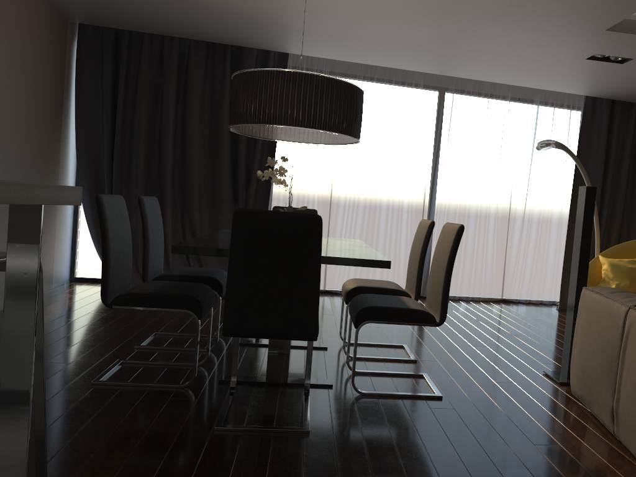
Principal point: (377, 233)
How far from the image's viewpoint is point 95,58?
5.42 meters

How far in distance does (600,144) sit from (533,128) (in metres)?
0.79

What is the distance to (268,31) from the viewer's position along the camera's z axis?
4.86m

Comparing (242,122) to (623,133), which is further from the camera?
(623,133)

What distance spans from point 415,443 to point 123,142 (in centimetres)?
448

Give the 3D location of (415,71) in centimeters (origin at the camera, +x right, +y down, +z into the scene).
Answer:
(40, -171, 578)

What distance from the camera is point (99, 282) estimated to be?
225 inches

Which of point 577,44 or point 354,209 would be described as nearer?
point 577,44

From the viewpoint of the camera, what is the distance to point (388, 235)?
20.7 ft

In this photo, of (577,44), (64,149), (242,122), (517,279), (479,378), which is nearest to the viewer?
(242,122)

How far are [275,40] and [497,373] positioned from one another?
141 inches

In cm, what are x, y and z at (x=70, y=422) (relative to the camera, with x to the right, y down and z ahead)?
(-130, 80, 231)

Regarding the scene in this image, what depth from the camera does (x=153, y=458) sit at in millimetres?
2057

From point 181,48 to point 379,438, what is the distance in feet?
15.3

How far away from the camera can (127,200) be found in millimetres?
5455

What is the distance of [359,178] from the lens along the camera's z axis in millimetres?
6239

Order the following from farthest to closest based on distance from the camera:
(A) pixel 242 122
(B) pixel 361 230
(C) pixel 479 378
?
(B) pixel 361 230, (C) pixel 479 378, (A) pixel 242 122

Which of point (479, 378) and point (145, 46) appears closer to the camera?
point (479, 378)

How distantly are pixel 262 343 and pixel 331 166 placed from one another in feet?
9.19

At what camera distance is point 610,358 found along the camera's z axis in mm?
2651

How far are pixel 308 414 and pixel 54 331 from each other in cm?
216

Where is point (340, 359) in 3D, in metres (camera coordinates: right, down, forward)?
(-0.25, 0.83, 3.59)

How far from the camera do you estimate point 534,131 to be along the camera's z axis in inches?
260
